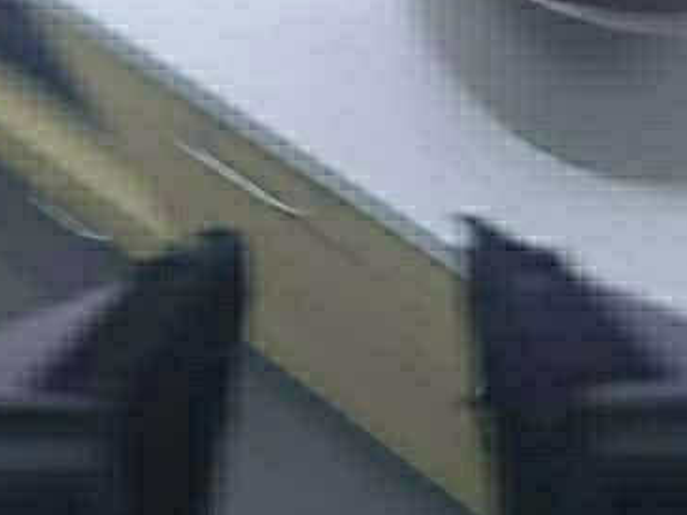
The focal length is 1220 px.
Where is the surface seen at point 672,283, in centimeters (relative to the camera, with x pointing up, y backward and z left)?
(-1.2, -53.4, -14.6)

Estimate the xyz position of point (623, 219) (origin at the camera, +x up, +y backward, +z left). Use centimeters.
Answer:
(1.7, -54.9, -12.8)

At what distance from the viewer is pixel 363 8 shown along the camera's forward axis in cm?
61.4

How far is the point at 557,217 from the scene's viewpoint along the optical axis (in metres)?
0.554

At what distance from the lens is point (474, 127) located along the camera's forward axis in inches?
22.79

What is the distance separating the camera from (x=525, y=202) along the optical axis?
55.9cm

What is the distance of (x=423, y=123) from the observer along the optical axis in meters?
0.583

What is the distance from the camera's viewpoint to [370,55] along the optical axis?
23.72 inches

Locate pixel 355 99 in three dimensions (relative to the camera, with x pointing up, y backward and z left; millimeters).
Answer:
(78, -594, -6)

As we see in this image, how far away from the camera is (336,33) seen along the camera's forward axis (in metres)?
0.611

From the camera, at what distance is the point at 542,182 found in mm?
563

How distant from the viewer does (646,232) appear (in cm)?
54.6
